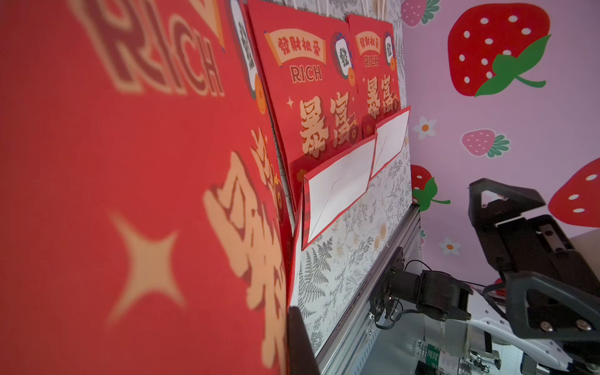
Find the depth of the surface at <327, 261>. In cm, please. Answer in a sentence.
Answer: Looking through the camera, the surface at <327, 261> is about 33 cm away.
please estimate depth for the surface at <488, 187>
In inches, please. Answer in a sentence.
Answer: The surface at <488, 187> appears at a camera distance of 9 in.
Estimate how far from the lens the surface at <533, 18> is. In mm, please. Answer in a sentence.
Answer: The surface at <533, 18> has a depth from the camera of 414 mm.
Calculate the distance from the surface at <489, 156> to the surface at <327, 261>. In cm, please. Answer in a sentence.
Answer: Measured point to point, the surface at <489, 156> and the surface at <327, 261> are 52 cm apart.
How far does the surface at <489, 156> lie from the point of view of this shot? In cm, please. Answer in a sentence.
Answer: The range from the camera to the surface at <489, 156> is 52 cm.
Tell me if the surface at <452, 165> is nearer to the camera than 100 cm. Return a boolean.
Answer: True
